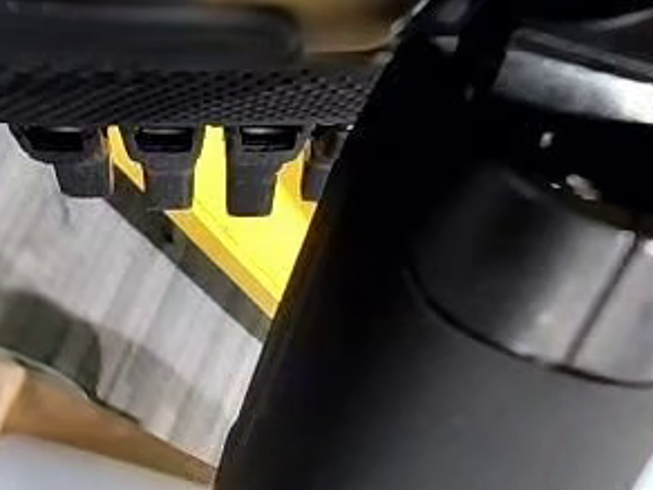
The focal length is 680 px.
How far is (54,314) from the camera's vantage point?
737mm

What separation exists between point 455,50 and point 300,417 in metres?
0.042

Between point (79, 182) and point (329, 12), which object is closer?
point (329, 12)

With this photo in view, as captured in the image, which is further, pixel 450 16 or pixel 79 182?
pixel 79 182

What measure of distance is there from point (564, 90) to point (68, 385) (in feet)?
1.866

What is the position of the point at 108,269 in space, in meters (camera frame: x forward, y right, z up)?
(0.794, -0.262, -0.029)

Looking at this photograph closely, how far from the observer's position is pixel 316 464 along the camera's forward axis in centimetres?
7.8

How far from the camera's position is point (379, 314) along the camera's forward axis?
69mm

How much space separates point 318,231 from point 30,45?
0.115 ft

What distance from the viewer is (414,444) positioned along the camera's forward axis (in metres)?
0.072

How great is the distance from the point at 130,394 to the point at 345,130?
803 millimetres

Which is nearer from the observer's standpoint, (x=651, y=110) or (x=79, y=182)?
(x=651, y=110)

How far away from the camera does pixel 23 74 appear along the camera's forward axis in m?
0.082

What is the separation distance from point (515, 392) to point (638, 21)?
33 mm

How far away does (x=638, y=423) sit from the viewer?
2.80 inches

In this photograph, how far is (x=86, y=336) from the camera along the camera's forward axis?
780 millimetres

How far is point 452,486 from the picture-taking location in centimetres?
7.4

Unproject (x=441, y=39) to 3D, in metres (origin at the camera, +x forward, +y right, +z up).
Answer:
(0.063, 0.010, 0.018)

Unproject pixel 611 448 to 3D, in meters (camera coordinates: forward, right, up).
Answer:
(0.072, 0.028, -0.020)

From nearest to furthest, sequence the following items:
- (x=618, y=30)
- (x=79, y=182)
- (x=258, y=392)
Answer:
(x=618, y=30)
(x=258, y=392)
(x=79, y=182)

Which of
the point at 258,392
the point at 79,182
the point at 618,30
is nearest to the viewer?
the point at 618,30

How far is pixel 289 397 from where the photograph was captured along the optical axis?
0.079 meters
